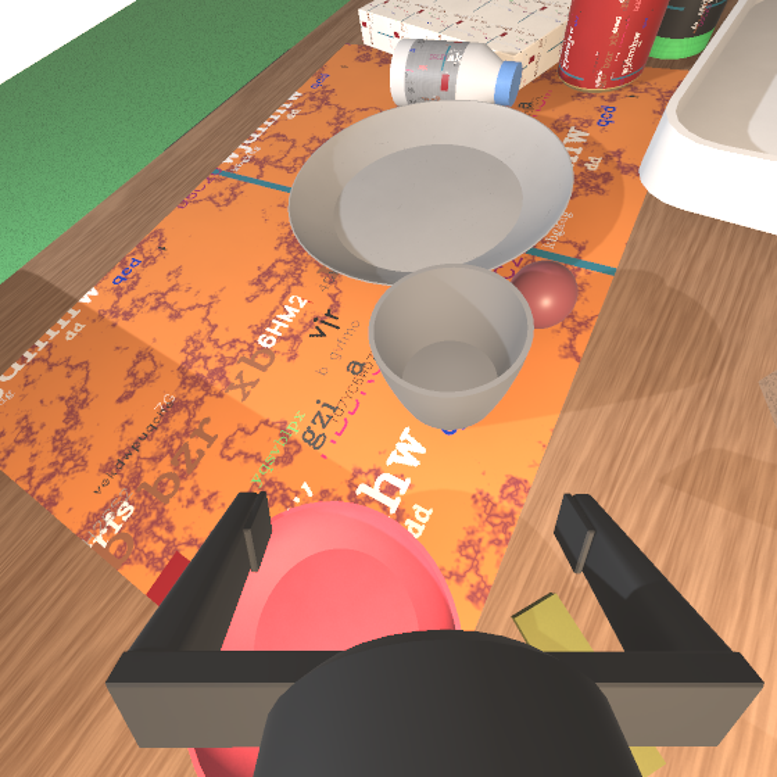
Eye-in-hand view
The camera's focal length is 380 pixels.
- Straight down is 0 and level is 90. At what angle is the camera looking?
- 28 degrees.
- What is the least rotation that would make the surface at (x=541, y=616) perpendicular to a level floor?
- 90 degrees.
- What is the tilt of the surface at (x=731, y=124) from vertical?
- 90 degrees.
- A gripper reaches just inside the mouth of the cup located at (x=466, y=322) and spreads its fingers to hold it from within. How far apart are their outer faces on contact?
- 2.8 in.
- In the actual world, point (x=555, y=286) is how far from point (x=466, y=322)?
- 2.0 in.
